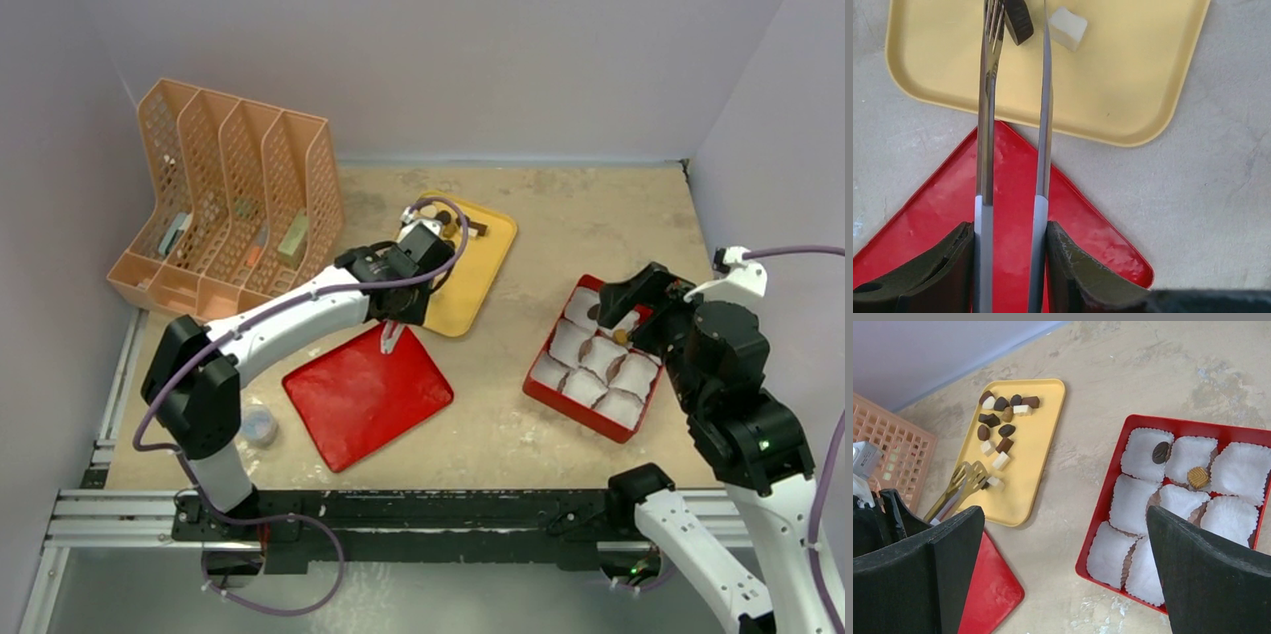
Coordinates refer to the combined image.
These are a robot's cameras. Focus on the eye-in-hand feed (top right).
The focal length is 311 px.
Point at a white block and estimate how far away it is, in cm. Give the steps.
Position in the image: (1068, 29)
Endpoints: (1048, 17), (1082, 37)
Size in the image = sqrt((1082 - 1048)^2 + (37 - 17)^2) = 39 px
Actual size ≈ 2.7 cm
Depth = focal length * actual size / size in the image = 311 * 2.7 / 39 = 21.5 cm
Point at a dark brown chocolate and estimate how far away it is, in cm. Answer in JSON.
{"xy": [1019, 22], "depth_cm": 21.3}
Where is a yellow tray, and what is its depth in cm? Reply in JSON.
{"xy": [1121, 86], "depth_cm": 23.8}
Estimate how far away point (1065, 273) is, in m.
0.084
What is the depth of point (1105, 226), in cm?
26.4
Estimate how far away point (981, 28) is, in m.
0.233
